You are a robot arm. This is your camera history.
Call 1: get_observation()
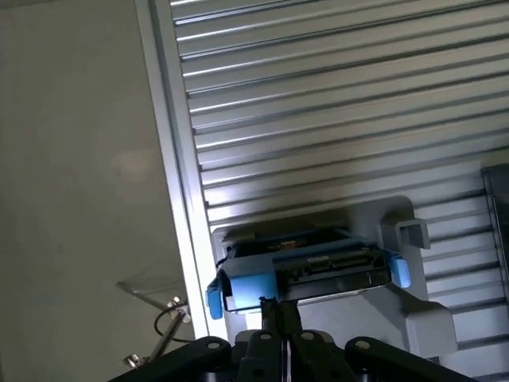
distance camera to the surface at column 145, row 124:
47.0 in.
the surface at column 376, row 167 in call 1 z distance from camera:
13.1 in.
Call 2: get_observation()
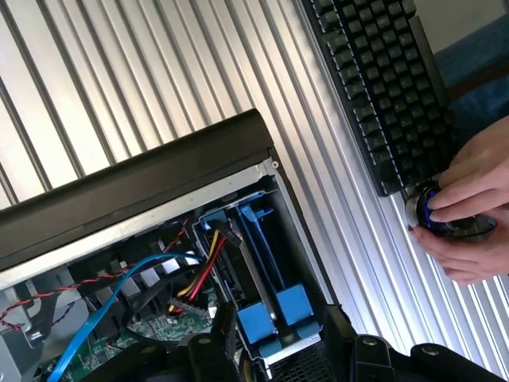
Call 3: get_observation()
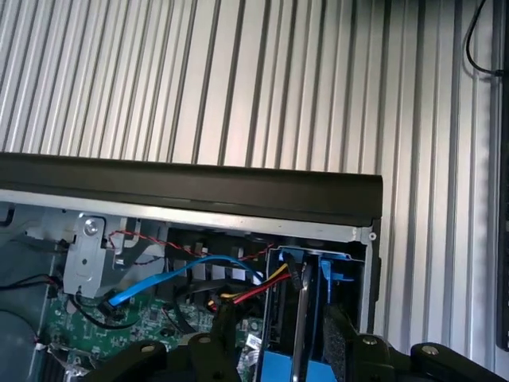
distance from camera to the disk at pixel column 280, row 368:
8.6 in.
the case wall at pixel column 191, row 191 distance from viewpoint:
9.5 in.
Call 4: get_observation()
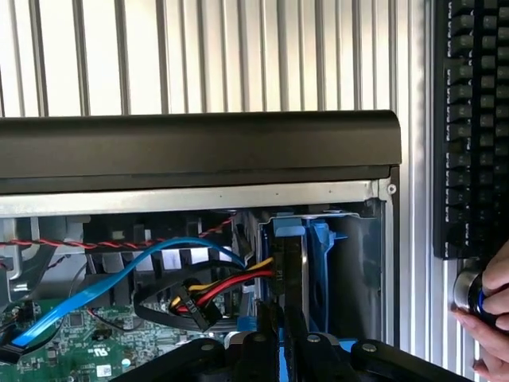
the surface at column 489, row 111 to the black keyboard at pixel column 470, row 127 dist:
1.2 in.
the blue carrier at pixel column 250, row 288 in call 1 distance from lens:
6.9 in.
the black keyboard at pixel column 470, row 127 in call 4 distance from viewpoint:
12.2 in.
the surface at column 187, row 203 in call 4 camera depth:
6.1 in.
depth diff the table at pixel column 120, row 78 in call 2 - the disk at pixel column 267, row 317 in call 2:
5.4 in.
